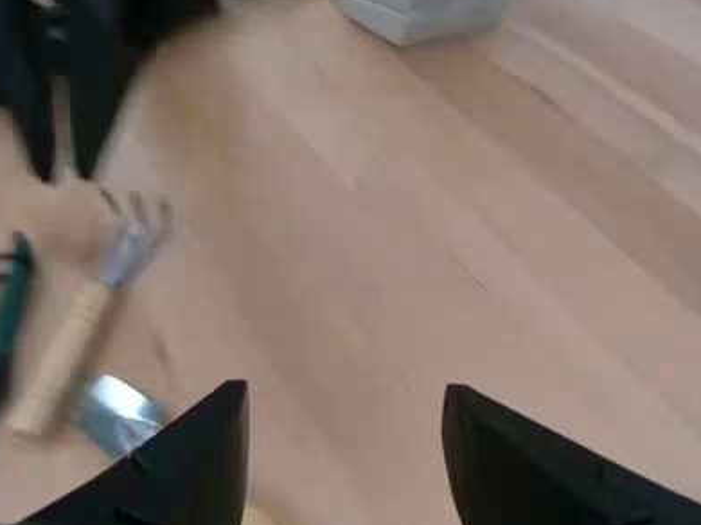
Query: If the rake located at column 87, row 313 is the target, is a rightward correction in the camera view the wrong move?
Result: yes
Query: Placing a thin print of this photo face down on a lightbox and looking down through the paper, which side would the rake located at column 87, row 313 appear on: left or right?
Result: right
